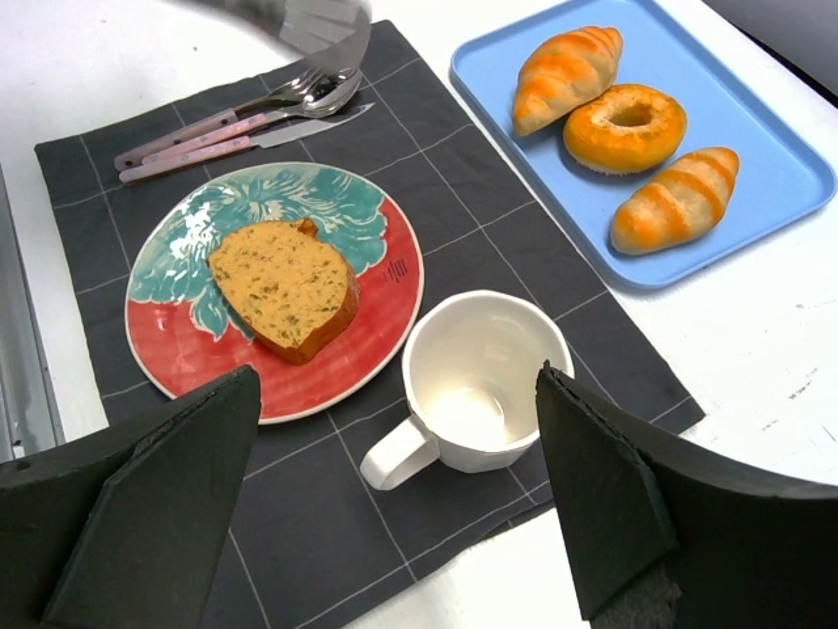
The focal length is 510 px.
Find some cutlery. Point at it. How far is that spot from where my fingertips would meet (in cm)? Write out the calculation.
Where the fingertips would meet: at (397, 379), depth ~ 14.9 cm
Cutlery: at (280, 136), depth ~ 46.4 cm
Forward = object depth - fingertip depth = 46.4 - 14.9 = 31.5 cm
Right of the fingertips ~ -12.0 cm
Down from the fingertips ~ -18.5 cm
Straight-line distance = sqrt(forward**2 + right**2 + down**2) = sqrt(31.5**2 + (-12.0)**2 + (-18.5)**2) = 38.5 cm
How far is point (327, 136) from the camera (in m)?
0.465
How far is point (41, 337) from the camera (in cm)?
39.1
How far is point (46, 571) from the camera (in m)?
0.064
